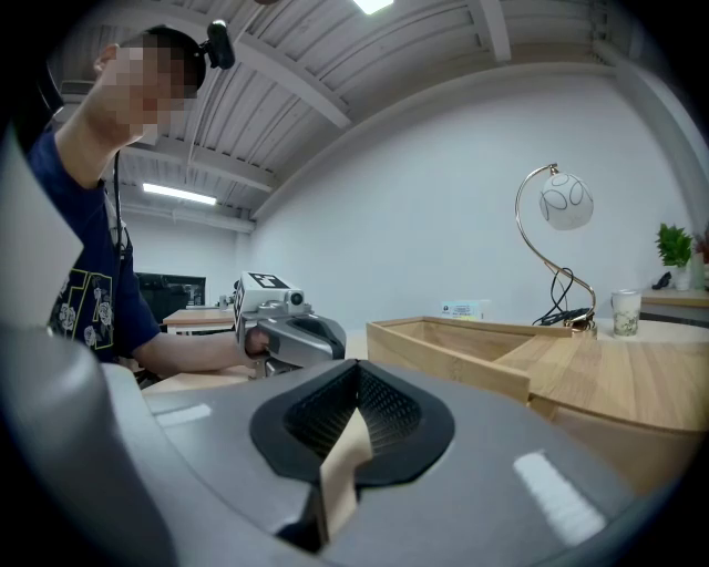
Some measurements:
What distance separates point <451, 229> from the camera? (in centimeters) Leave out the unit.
93.3
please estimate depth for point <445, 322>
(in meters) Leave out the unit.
0.267
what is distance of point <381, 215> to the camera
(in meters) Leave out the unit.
1.219
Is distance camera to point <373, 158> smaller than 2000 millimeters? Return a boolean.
True
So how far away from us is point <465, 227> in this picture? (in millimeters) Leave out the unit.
881
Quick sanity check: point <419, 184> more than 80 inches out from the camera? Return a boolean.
False
